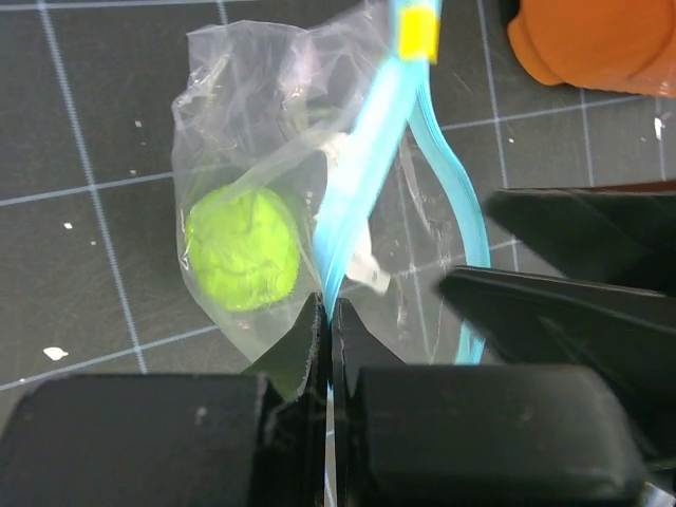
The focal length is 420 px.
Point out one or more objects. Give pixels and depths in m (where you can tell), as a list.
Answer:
- round lime-green fruit (243, 248): 0.235 m
- small yellow slider (419, 31): 0.111 m
- clear bag (264, 106)

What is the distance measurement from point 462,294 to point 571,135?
12.85 inches

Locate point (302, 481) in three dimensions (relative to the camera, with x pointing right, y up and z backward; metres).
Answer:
(-0.005, -0.034, -0.062)

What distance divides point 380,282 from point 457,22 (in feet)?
0.729

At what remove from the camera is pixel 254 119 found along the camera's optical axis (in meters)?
0.283

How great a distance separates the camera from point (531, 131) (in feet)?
1.215

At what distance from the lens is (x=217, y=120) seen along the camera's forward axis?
0.279 metres

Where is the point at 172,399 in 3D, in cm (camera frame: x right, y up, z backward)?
(-1.3, -1.1, -3.3)

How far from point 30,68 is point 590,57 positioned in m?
0.371

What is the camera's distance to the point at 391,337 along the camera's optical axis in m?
0.346

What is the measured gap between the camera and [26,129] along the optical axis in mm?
244

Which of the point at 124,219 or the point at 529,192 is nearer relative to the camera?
the point at 529,192

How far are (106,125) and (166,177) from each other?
0.154ft

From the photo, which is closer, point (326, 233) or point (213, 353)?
point (326, 233)

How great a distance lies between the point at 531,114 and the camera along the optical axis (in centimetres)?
36.9

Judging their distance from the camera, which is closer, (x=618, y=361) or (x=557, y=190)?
(x=618, y=361)

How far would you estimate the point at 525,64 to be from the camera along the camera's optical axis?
355mm

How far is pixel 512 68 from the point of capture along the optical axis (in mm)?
358
